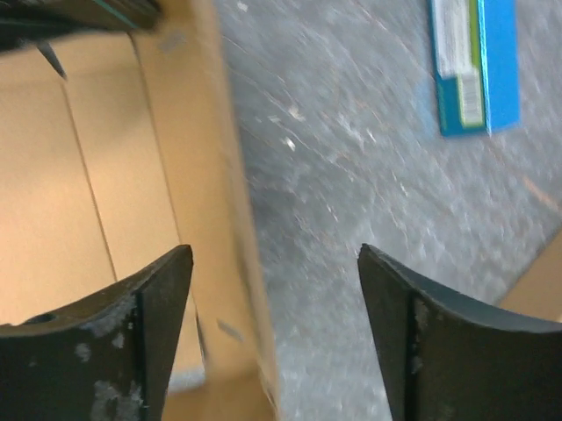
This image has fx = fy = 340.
Prompt: Suppose a fan blew on the blue carton @ (472, 31) from the side that faces the centre of the picture. Which way would it get pushed, right or left?
A: left
B: right
Response: B: right

Prompt: If the box @ (121, 170) were knocked straight sideways toward the closer of the photo's left and right edges, which edge would it head for, right or left?
A: right
B: left
Response: B: left

